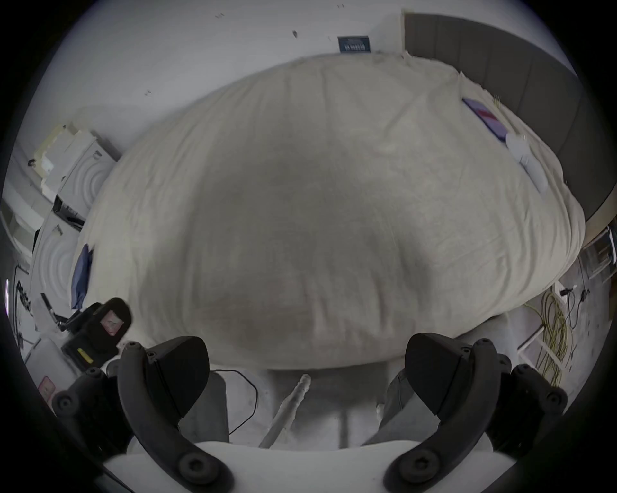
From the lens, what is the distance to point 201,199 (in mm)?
228

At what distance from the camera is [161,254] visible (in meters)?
0.209

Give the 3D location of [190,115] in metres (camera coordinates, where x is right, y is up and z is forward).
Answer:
(-0.428, 0.475, 0.452)

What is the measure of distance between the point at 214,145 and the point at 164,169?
0.156m

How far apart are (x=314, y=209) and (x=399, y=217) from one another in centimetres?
8.5

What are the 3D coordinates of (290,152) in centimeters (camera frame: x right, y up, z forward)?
(-2.4, 12.6, 22.3)

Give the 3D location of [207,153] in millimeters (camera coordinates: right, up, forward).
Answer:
(-186, 172, 275)

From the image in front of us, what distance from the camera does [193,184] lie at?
249 millimetres

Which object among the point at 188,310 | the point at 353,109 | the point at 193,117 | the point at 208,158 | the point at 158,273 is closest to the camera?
the point at 188,310

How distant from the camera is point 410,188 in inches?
6.66

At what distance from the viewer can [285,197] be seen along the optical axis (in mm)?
195

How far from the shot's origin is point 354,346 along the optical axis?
0.146 m

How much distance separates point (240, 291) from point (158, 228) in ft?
0.675

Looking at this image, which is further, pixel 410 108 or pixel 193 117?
pixel 193 117

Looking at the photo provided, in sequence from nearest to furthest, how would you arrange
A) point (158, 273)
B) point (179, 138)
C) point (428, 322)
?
point (428, 322)
point (158, 273)
point (179, 138)

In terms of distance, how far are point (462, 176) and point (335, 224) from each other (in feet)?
0.578

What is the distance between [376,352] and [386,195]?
0.154 meters

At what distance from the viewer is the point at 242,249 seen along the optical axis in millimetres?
182

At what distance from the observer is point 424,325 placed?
0.438ft

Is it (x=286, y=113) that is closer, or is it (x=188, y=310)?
(x=188, y=310)

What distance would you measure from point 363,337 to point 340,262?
0.070m

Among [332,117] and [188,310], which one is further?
[332,117]

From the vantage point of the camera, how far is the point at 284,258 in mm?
168
